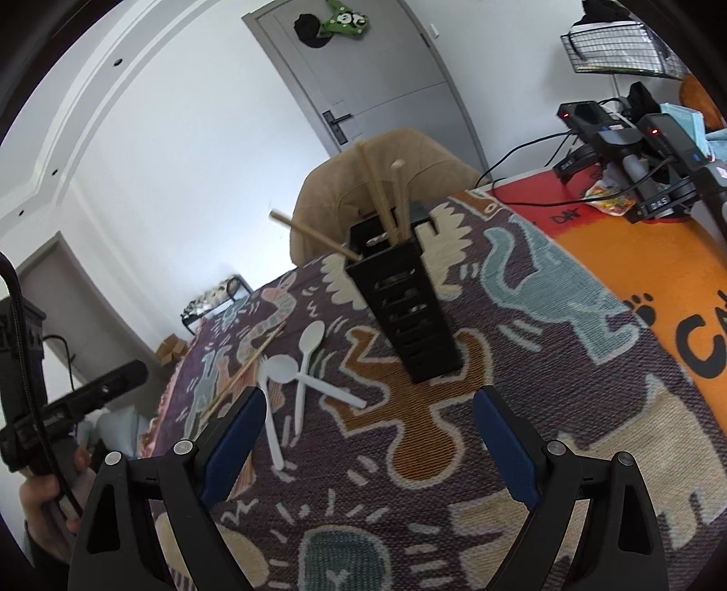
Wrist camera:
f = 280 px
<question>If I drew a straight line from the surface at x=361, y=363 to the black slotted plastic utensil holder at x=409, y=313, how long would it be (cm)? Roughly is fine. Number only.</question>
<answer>11</answer>
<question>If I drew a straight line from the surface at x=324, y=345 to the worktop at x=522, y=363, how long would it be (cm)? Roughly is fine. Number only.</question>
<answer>22</answer>
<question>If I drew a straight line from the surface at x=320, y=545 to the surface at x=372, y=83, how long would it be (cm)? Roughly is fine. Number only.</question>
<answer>183</answer>
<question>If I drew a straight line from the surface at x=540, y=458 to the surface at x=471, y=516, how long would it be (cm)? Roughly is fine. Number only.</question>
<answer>11</answer>
